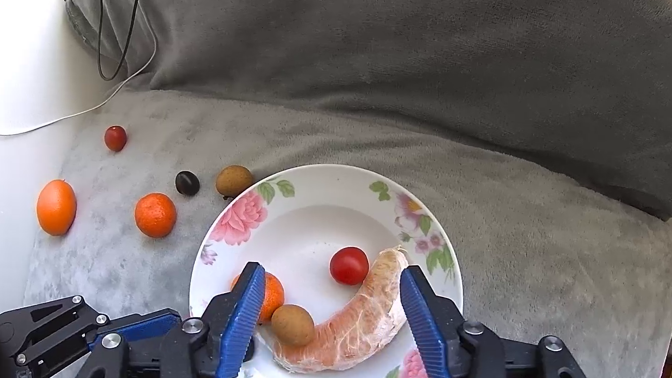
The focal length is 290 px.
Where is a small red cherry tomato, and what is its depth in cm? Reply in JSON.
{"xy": [348, 265], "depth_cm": 17.9}
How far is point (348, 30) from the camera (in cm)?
18.3
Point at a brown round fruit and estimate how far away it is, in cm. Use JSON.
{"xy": [293, 325], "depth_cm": 16.0}
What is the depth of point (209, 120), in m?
0.277
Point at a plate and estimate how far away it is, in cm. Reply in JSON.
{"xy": [293, 220], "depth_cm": 20.7}
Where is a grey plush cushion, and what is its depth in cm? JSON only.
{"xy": [554, 257], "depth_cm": 16.8}
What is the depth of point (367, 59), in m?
0.205
